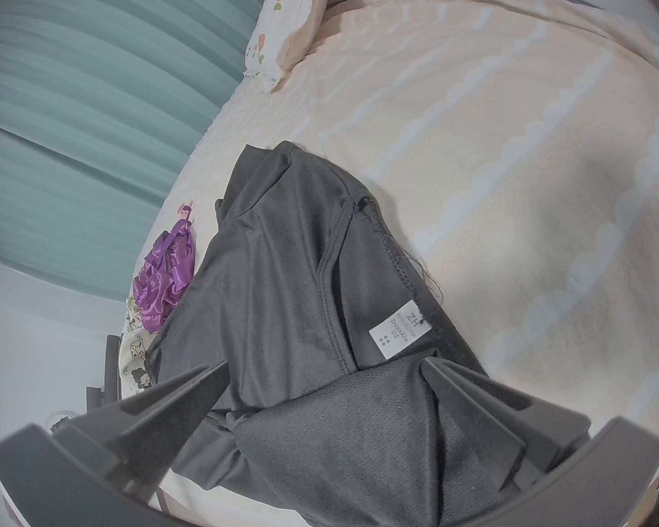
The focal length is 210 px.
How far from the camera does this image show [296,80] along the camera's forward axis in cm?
33.4

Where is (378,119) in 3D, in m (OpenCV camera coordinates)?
(0.049, -0.140, 0.178)

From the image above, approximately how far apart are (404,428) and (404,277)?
3.31 inches

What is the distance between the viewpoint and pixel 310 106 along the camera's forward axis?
260 mm

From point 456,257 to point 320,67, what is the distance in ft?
1.307

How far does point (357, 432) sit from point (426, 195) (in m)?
0.155

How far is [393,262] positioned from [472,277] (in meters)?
0.048

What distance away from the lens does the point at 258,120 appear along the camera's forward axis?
0.381 meters

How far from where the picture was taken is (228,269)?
258mm

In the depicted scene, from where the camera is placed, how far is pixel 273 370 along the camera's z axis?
0.555 ft

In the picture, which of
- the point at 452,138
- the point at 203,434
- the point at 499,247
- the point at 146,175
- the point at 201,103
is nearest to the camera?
the point at 499,247

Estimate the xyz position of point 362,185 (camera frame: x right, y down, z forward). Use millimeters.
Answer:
(25, -59, 154)

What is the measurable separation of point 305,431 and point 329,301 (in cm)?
9.6

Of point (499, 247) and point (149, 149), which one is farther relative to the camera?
point (149, 149)

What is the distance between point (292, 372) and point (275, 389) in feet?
0.091

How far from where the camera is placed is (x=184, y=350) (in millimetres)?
297

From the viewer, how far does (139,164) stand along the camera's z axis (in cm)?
108.6

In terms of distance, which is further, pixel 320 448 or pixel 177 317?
pixel 177 317

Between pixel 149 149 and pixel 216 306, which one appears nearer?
pixel 216 306

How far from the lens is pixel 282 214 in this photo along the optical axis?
0.218m

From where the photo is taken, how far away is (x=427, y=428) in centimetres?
7.8

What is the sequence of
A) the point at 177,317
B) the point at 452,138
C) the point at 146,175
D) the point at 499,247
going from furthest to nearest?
the point at 146,175
the point at 177,317
the point at 452,138
the point at 499,247

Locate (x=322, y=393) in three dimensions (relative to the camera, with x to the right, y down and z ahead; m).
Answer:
(-0.004, 0.088, 0.130)
